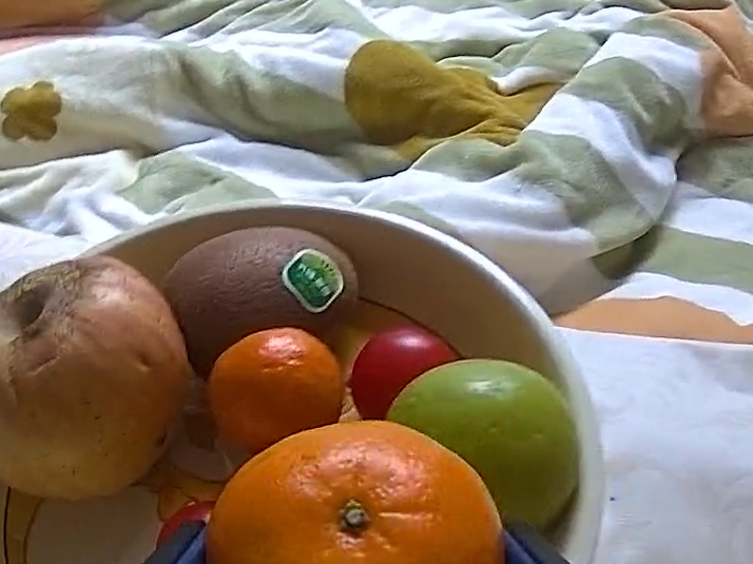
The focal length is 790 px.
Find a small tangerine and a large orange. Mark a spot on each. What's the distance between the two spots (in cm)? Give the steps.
Small tangerine: at (274, 389), depth: about 20.7 cm
Large orange: at (356, 563), depth: about 11.3 cm
Gap in the image plane: about 3.0 cm
Depth gap = 20.7 - 11.3 = 9.4 cm
Distance = sqrt(gap in the image plane^2 + depth gap^2) = sqrt(3.0^2 + 9.4^2) = 9.9 cm
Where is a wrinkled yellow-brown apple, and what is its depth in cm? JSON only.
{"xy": [72, 378], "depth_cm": 18.9}
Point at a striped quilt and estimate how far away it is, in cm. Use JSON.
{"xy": [446, 20], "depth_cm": 76.4}
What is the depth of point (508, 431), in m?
0.187
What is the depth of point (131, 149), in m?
0.653
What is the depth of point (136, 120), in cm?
65.0
